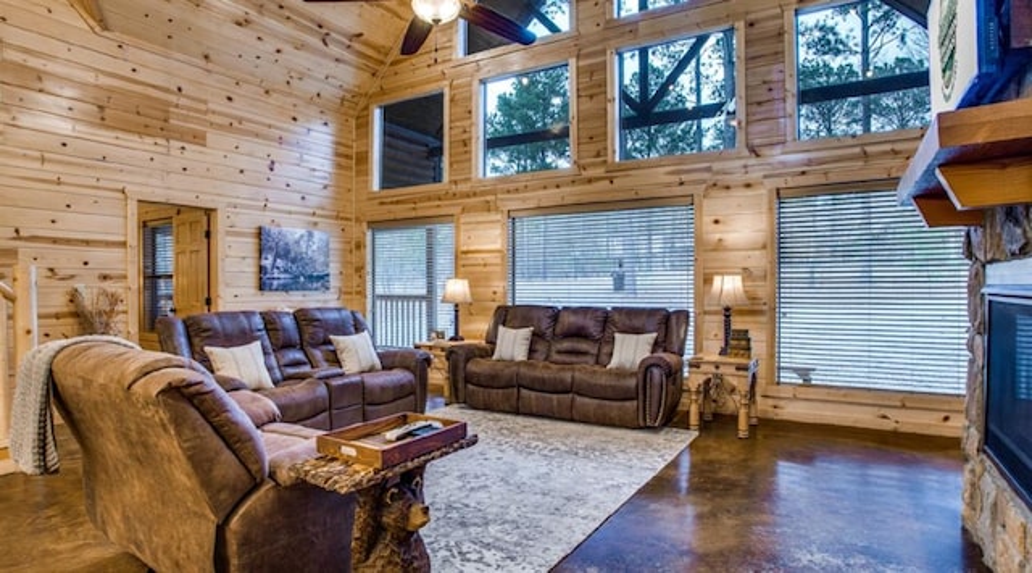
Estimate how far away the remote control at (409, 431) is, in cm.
215.0
